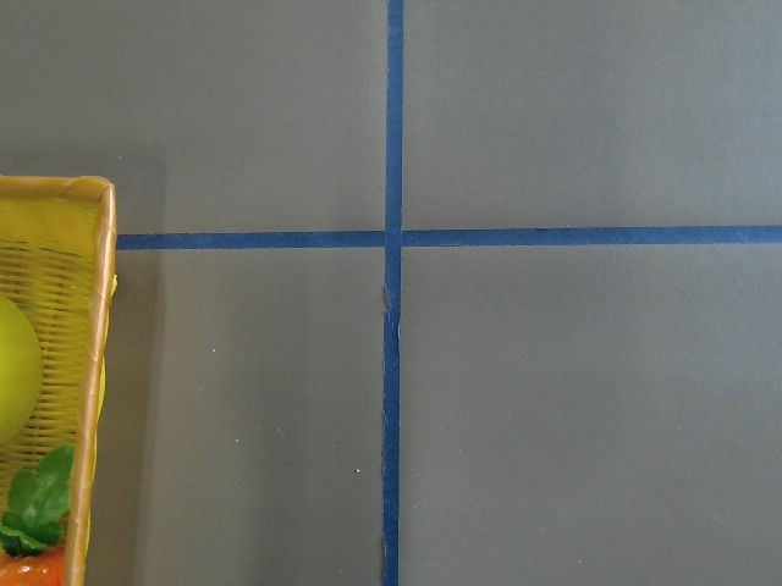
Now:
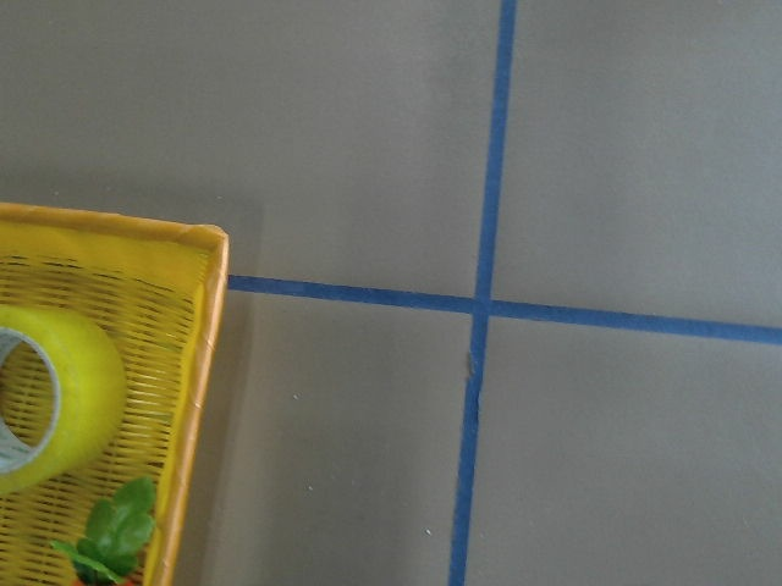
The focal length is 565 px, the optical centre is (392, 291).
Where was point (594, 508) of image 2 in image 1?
[524, 430]
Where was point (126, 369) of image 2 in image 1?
[40, 340]
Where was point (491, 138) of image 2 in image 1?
[388, 66]
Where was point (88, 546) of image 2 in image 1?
[13, 518]
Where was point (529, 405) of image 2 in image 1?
[450, 334]
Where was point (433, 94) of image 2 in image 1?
[325, 28]
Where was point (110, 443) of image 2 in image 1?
[32, 416]
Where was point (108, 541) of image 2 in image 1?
[33, 511]
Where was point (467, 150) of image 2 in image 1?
[365, 81]
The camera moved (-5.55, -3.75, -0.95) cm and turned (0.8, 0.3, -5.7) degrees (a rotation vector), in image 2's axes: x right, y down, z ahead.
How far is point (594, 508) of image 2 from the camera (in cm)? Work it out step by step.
Same point in image 1: (524, 430)
Lens distortion: small
With the camera's turn undone = (524, 430) rotated by (-0.8, -0.3, 5.7) degrees = (506, 451)
Parallax in x = 506 - 594 = -88 px
Pixels from centre = 506 - 392 = 114 px
Depth = (focal length * move right - pixels from centre * move ahead) / parallax = (565 * (-5.55) - 114 * (-0.95)) / (-88) = (-3135.75 - (-108.3)) / (-88) = -3027.45 / (-88) = 34.4 cm
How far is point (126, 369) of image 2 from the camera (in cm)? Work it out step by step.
Same point in image 1: (40, 340)
Lens distortion: small
With the camera's turn undone = (40, 340) rotated by (-0.8, -0.3, 5.7) degrees = (32, 313)
Parallax in x = 32 - 126 = -94 px
Pixels from centre = 32 - 392 = -360 px
Depth = (focal length * move right - pixels from centre * move ahead) / parallax = (565 * (-5.55) - (-360) * (-0.95)) / (-94) = (-3135.75 - 342) / (-94) = -3477.75 / (-94) = 37.0 cm
